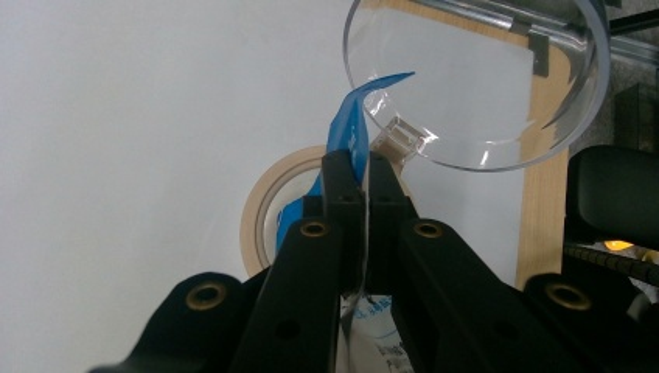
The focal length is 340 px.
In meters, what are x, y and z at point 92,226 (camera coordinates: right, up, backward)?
(-0.157, -0.026, -0.221)

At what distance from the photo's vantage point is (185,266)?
0.223 meters

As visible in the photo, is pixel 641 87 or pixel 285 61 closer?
pixel 285 61

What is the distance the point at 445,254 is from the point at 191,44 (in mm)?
260

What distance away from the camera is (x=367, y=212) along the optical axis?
0.288ft

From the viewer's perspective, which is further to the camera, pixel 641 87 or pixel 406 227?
pixel 641 87

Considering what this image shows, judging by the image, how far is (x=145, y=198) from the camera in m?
0.229

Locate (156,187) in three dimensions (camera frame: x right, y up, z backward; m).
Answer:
(-0.119, 0.000, -0.232)

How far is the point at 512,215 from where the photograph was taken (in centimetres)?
26.2

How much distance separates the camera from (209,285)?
0.207 feet

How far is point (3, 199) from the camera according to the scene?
21.8 cm

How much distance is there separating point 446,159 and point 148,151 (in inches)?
7.95

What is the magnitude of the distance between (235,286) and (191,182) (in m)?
0.190

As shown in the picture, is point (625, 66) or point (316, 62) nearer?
point (316, 62)

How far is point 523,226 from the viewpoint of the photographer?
0.269 metres

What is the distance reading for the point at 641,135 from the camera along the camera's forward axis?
1.019 meters

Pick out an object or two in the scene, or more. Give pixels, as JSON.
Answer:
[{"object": "clear cup", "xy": [473, 80]}]

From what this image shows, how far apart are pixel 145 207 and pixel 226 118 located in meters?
0.083
